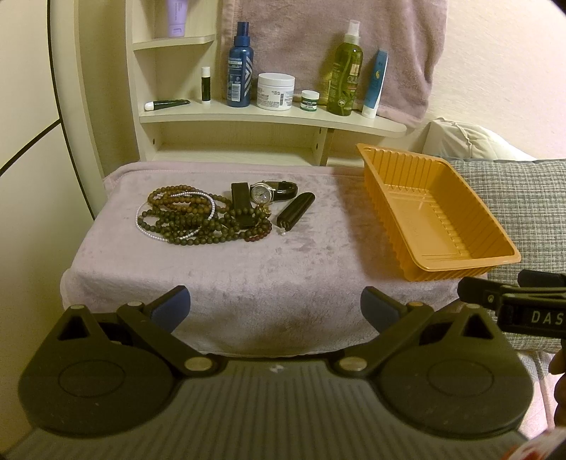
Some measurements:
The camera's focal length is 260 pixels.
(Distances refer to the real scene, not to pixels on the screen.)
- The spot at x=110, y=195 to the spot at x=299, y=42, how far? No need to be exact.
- 0.40 meters
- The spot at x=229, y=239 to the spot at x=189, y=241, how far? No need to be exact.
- 0.05 meters
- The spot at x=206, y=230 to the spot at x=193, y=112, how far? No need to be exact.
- 0.21 meters
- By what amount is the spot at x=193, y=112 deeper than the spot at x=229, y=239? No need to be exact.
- 0.07 meters
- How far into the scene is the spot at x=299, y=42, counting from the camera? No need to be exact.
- 0.37 meters
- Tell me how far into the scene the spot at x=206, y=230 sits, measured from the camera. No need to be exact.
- 0.31 meters
